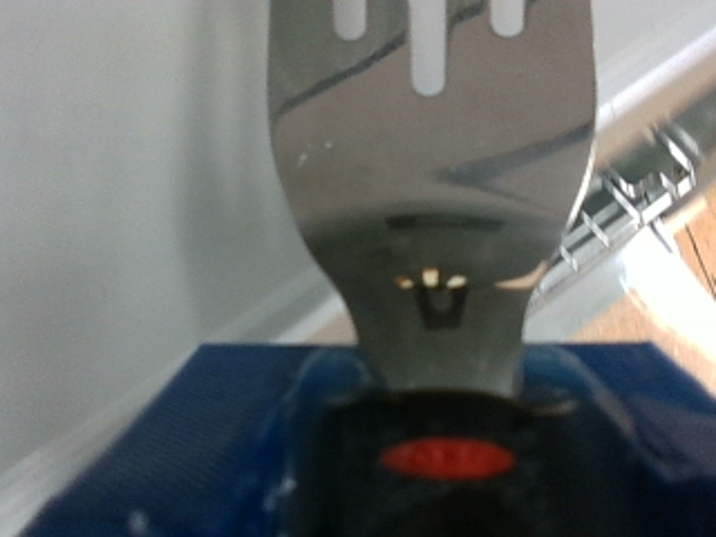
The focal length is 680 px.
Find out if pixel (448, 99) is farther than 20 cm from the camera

Nope

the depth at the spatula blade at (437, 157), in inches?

Depth: 3.9 in.

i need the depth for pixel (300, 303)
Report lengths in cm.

About 16.2 cm.

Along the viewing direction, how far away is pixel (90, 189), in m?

Roughly 0.166 m.

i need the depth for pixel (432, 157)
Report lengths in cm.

Depth: 9.9 cm.

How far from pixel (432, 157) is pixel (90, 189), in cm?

roughly 10.1 cm

